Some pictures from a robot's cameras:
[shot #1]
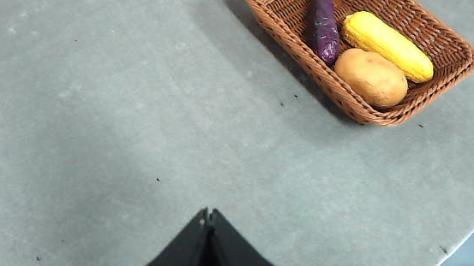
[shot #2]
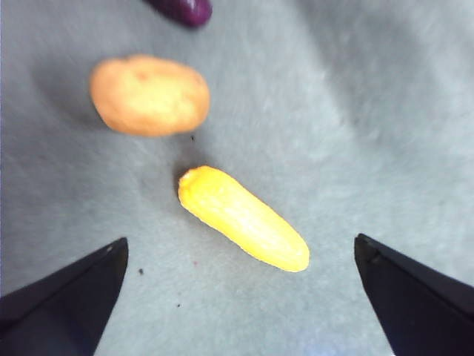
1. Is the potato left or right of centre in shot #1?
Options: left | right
right
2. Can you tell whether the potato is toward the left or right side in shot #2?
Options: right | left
left
